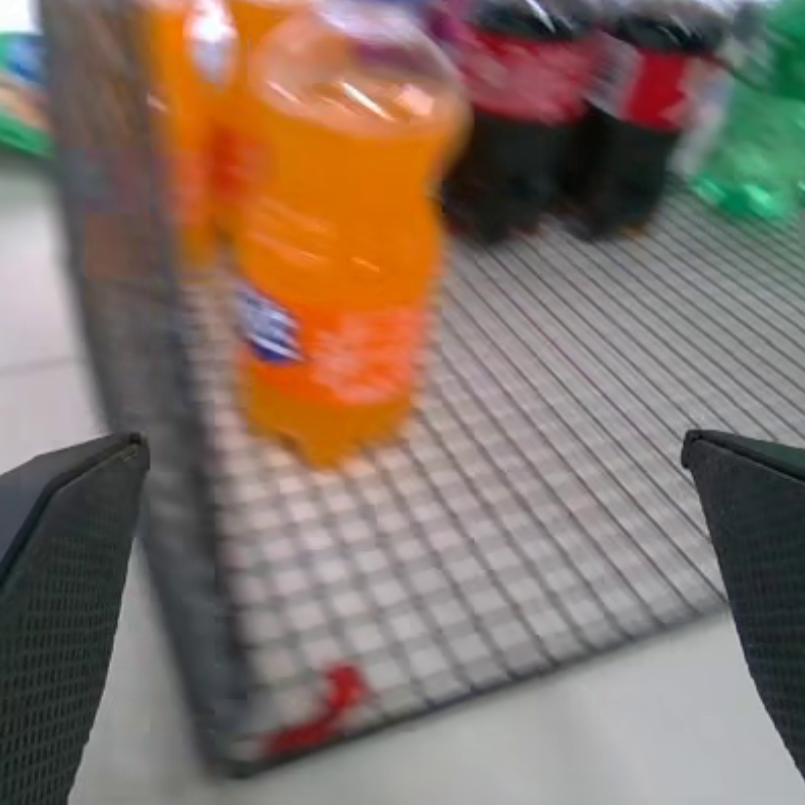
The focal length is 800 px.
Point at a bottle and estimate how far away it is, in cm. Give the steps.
Position in the image: (528, 35)
Endpoints: (457, 56), (592, 72)
Size in pixels = √((592 − 457)² + (72 − 56)²) = 136 px
Real size ≈ 6.0 cm
Distance from the camera = focal length × real size ÷ size in pixels = 800 × 6.0 ÷ 136 = 35.3 cm
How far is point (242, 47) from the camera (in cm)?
28.8
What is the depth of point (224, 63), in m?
0.298
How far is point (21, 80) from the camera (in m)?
0.456
